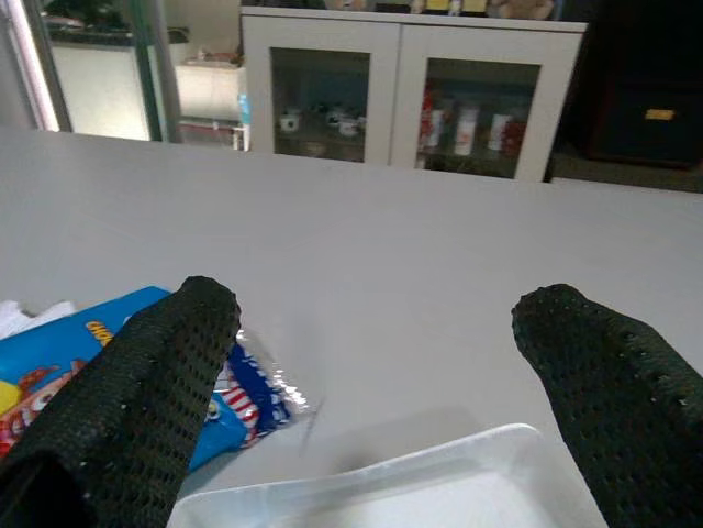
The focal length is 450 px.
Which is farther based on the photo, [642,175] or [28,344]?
[642,175]

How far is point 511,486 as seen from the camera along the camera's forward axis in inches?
6.87

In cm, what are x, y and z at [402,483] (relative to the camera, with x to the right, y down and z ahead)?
(2.1, 8.9, 17.7)

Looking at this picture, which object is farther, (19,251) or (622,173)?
(622,173)

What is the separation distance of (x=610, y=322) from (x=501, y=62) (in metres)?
0.95

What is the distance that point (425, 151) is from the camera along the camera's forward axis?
1017 millimetres

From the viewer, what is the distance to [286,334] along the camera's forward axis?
0.861ft

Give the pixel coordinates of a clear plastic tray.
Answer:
(417, 484)

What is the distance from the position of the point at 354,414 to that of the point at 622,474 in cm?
15.4

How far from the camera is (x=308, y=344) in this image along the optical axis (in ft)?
0.84

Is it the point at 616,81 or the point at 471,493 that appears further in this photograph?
the point at 616,81

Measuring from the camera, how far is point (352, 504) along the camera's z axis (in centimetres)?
17.2

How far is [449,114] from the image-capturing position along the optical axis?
967 mm

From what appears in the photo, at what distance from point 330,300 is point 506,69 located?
0.80 meters

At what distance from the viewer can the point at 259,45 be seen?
37.97 inches

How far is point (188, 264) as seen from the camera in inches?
13.14

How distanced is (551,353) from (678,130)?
1049 mm

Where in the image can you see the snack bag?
(66, 375)

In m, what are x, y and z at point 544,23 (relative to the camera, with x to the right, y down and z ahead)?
(0.375, -0.451, 0.847)
